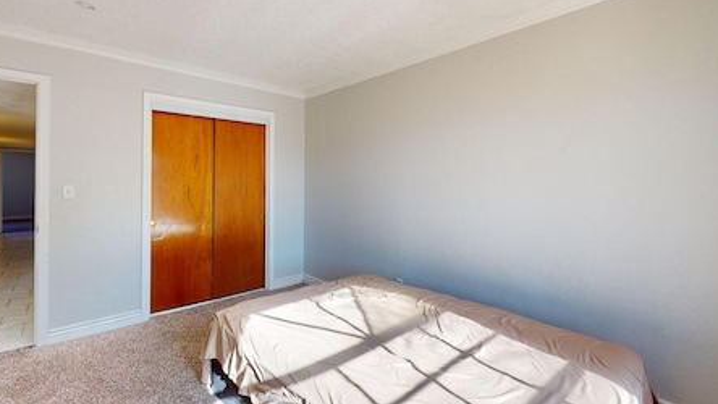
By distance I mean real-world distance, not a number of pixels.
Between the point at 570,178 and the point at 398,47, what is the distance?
164 cm

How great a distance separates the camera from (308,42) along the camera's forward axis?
9.01 feet

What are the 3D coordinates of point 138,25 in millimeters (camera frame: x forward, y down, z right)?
(2397, -1283, -1594)

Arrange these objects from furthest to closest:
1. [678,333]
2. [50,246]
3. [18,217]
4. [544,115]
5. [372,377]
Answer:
[18,217] > [50,246] > [544,115] > [678,333] > [372,377]

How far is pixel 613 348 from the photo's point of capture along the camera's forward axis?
68.2 inches

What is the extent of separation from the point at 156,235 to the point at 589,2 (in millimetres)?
3871

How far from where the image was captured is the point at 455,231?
112 inches

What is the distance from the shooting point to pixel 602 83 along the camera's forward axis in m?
2.04

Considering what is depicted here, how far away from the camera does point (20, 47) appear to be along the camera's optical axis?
2.47 m

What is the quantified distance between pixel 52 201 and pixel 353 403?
2820 mm

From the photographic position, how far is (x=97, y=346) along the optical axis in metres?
2.70

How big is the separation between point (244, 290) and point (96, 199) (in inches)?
70.3

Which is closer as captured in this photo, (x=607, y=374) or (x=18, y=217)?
(x=607, y=374)

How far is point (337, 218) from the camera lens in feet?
12.9

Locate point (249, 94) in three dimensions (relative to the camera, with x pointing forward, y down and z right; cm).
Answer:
(375, -120, -121)

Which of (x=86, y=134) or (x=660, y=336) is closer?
(x=660, y=336)

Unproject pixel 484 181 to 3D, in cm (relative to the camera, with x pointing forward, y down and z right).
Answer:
(263, -17, 92)

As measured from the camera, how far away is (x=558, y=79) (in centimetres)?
221

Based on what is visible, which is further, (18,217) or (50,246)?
(18,217)

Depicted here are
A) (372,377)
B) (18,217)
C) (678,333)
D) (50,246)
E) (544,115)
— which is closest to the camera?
(372,377)

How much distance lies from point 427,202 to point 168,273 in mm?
2590

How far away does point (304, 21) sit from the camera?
7.84ft

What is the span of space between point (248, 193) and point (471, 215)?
8.15ft
